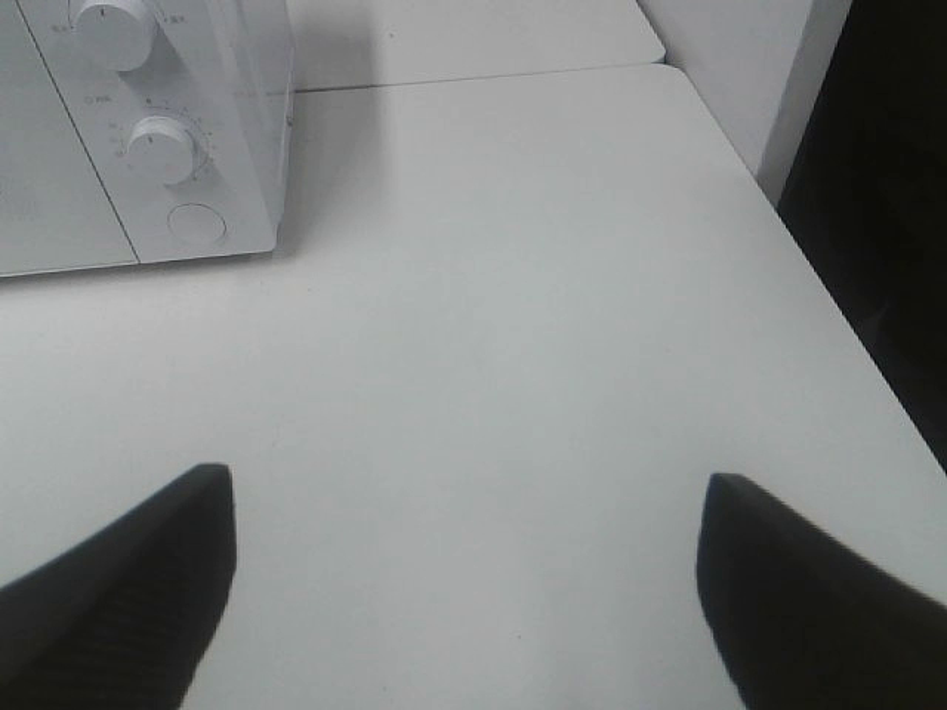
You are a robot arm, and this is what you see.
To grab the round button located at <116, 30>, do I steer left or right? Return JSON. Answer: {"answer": "left"}
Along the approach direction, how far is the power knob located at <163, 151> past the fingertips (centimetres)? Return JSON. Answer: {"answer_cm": 33.8}
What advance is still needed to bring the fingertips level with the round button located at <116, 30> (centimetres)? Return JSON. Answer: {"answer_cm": 30.8}
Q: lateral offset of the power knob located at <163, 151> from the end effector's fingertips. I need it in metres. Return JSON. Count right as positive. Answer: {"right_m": -0.171}
